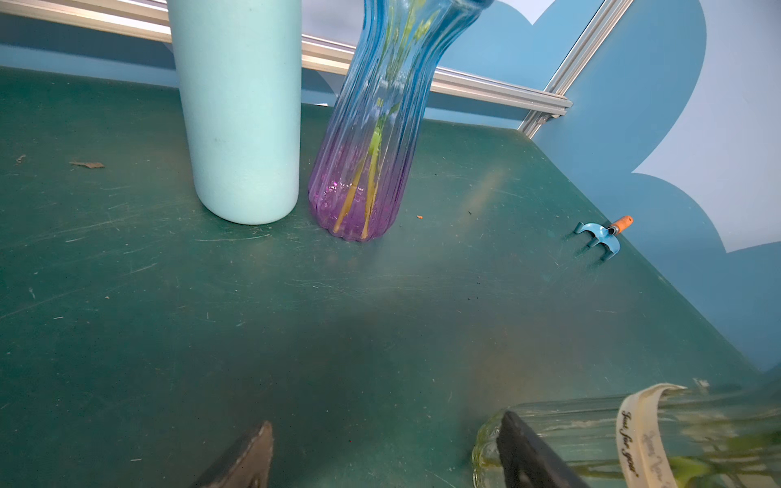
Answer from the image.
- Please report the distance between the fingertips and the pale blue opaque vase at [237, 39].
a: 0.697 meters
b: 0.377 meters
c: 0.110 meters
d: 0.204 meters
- d
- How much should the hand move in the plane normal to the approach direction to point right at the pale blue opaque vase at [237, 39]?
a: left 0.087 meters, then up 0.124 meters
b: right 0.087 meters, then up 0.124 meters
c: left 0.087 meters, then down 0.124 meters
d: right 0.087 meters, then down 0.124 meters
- a
